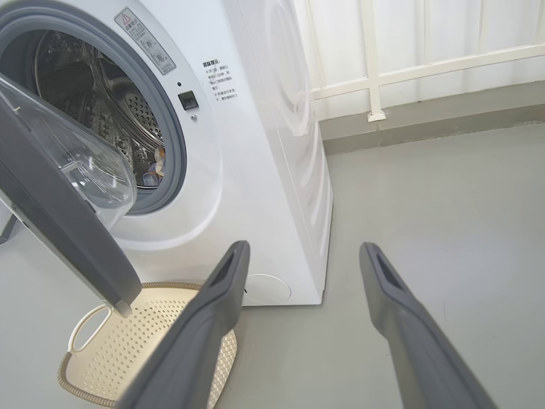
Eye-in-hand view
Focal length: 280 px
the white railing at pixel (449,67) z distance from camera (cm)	99.2
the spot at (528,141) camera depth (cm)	80.3
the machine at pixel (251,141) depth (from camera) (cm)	37.7
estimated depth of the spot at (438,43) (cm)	97.2
